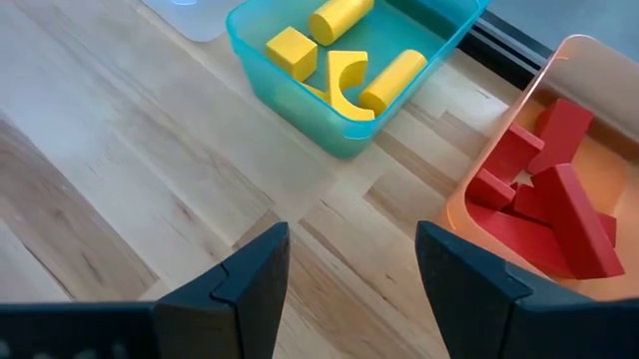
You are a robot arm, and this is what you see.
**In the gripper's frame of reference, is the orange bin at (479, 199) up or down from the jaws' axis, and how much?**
Down: 0.039 m.

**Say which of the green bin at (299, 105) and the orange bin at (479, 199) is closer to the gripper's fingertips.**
The green bin.

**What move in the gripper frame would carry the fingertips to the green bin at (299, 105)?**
Left: 0.029 m, up: 0.026 m, forward: 0.131 m.

